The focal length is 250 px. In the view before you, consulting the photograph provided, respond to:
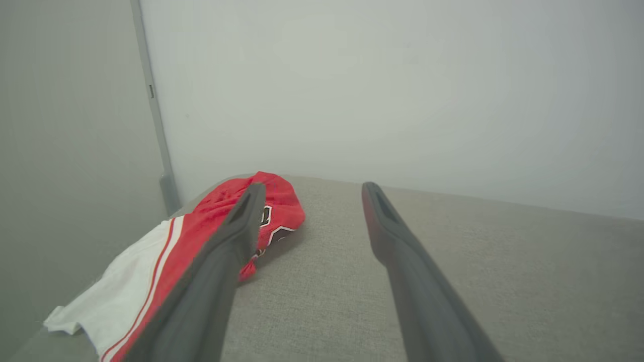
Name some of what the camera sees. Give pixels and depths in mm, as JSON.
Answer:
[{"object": "garment", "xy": [202, 227], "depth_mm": 281}]

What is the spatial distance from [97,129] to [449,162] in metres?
0.879

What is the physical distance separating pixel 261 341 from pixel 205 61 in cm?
68.2

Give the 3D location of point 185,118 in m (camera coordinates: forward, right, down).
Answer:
(0.739, -0.403, -0.168)

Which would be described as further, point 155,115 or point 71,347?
point 155,115

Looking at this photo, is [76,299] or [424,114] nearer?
[76,299]

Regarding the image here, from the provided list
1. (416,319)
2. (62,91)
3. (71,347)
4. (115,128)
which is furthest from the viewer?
(115,128)

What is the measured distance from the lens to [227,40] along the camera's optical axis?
24.67 inches

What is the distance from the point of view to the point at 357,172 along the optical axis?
27.30 inches

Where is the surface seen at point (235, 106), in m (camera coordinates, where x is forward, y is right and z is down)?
(0.691, -0.235, -0.189)

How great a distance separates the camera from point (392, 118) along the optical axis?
2.030 ft

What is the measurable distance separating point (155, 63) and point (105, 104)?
18.8cm

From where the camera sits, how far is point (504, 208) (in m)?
0.441

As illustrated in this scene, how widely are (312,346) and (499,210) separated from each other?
40.4cm

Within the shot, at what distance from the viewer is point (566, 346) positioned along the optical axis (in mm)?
211

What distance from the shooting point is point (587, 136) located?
54.3 centimetres

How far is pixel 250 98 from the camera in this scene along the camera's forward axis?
67.5 cm

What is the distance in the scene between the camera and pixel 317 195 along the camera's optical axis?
0.463 m
